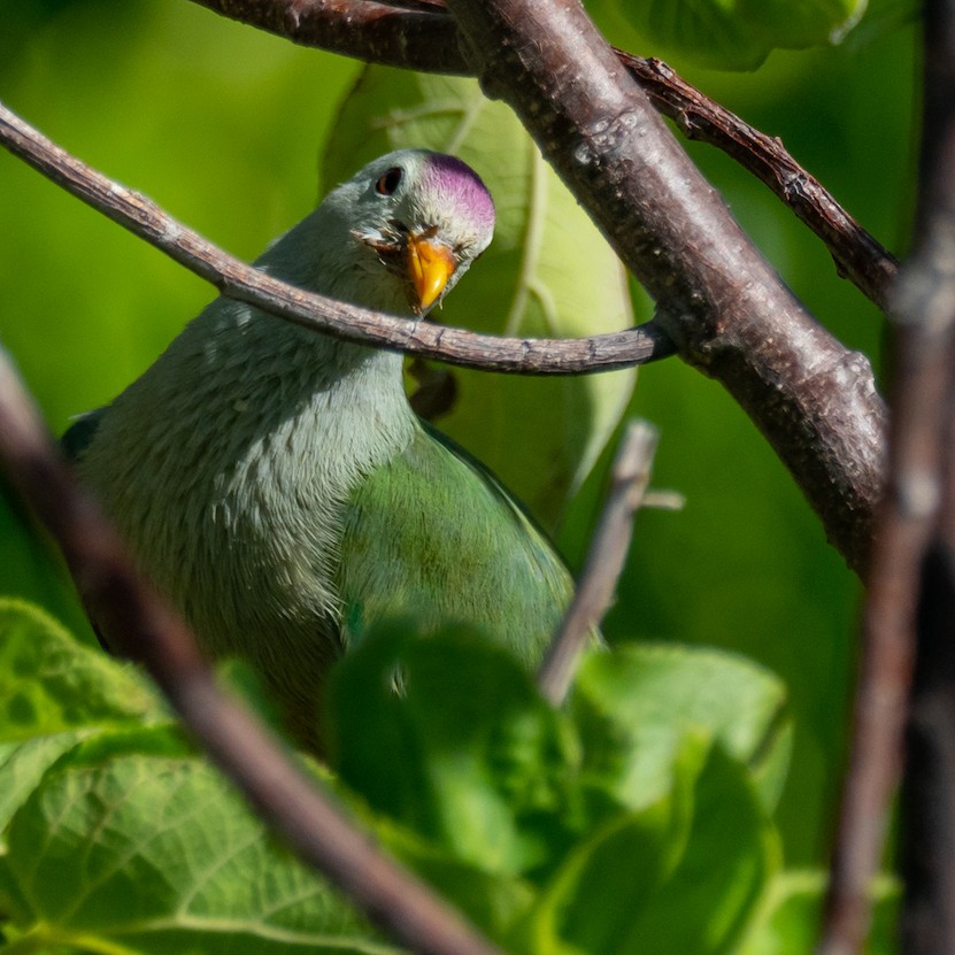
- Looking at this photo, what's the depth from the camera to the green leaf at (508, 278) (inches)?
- approx. 19.0 in
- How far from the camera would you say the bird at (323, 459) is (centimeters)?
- approx. 53.0 cm
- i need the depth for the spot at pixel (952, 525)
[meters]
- approx. 0.250 m
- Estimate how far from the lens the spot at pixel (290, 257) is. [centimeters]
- approx. 55.6 cm
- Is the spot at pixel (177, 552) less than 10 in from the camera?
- nope
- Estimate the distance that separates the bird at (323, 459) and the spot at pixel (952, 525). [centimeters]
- approx. 29.2 cm
